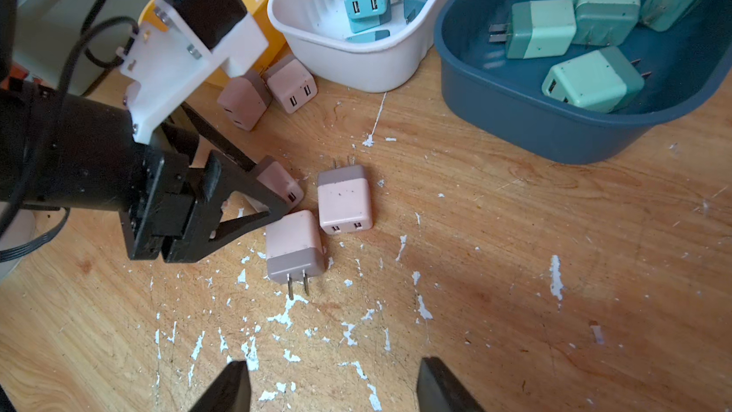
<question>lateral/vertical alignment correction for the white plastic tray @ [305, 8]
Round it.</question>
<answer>Move 3 centimeters left and 13 centimeters up to align with the white plastic tray.</answer>
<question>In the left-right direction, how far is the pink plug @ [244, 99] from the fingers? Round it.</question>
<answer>Around 9 centimeters left.</answer>
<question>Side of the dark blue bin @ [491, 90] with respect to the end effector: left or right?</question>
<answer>Going by the photo, right.</answer>
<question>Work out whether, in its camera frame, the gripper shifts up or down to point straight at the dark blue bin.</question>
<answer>Go up.</answer>
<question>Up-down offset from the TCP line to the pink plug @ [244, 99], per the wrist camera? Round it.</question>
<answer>Around 5 centimeters up, I think.</answer>
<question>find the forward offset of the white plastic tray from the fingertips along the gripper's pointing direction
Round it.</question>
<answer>33 centimeters forward.</answer>
